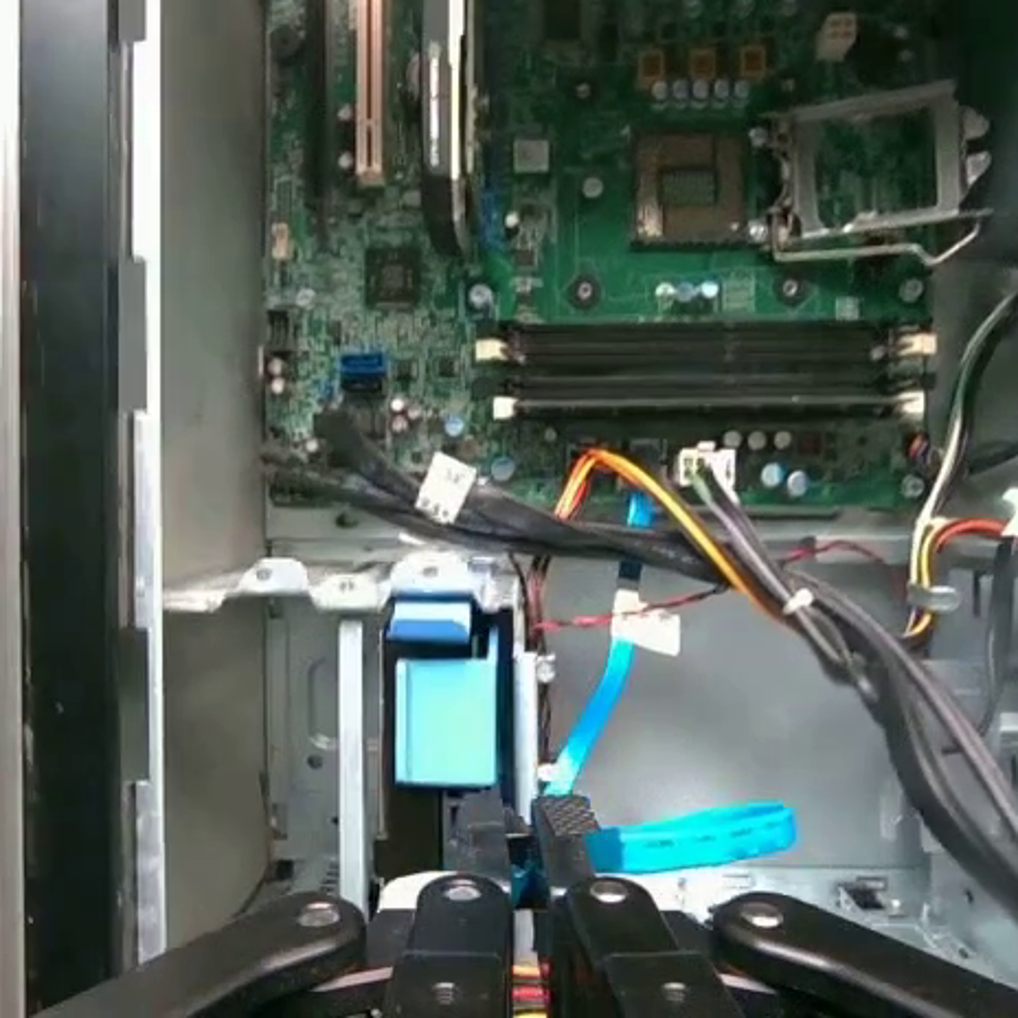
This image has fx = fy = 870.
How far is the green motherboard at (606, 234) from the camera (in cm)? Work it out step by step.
Physical size ≈ 23.1 cm
Opposite edges: (267, 231), (910, 238)
Size in the image = √((910 − 267)² + (238 − 231)²) = 643 px
Distance from the camera = focal length × physical size / size in the image = 870 × 23.1 / 643 = 31.3 cm
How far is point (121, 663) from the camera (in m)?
0.177
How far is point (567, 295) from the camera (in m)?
0.322
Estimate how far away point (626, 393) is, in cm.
30.9
